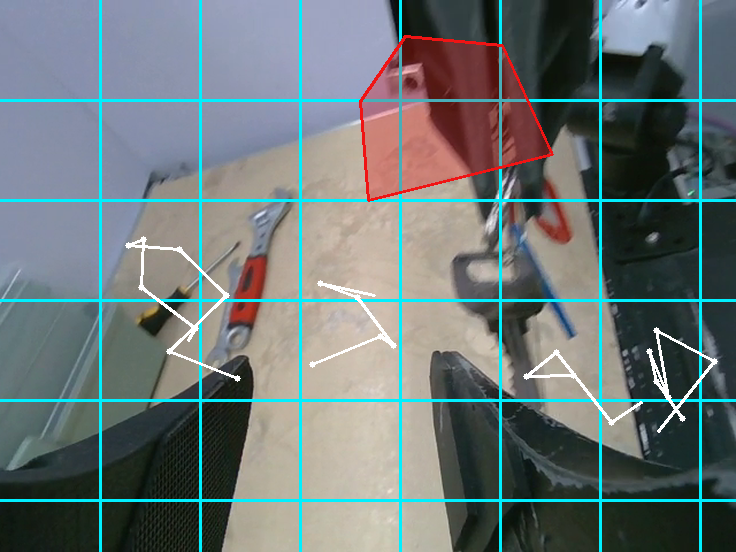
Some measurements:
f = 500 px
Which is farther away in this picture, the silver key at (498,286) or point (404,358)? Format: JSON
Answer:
{"answer": "point (404,358)"}
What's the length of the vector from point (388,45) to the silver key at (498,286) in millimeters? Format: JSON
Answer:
{"answer_mm": 667}
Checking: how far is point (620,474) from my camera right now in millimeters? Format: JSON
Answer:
{"answer_mm": 68}
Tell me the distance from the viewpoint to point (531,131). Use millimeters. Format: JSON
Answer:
{"answer_mm": 129}
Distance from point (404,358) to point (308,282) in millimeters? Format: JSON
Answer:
{"answer_mm": 175}
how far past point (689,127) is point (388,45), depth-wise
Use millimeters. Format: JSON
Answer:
{"answer_mm": 200}
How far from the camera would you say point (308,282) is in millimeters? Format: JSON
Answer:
{"answer_mm": 616}
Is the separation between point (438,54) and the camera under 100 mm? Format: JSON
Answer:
{"answer": false}
